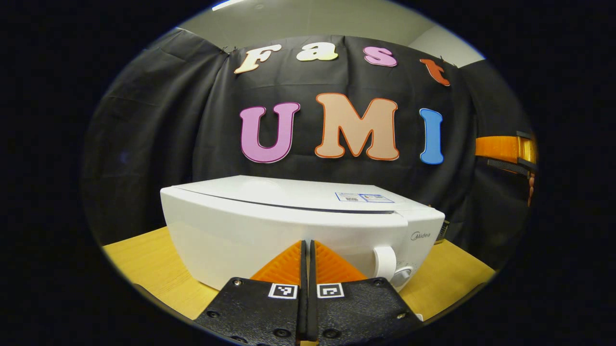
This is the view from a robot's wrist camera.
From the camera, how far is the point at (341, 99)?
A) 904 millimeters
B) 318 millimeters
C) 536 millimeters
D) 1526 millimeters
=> C
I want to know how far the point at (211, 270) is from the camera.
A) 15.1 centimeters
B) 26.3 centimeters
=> A
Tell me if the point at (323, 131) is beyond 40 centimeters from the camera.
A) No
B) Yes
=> B
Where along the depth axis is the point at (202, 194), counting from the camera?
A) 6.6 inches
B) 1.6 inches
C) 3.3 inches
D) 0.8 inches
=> A
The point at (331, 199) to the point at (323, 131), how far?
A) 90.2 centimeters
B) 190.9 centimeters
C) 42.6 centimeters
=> C
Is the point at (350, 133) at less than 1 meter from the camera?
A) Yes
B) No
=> A
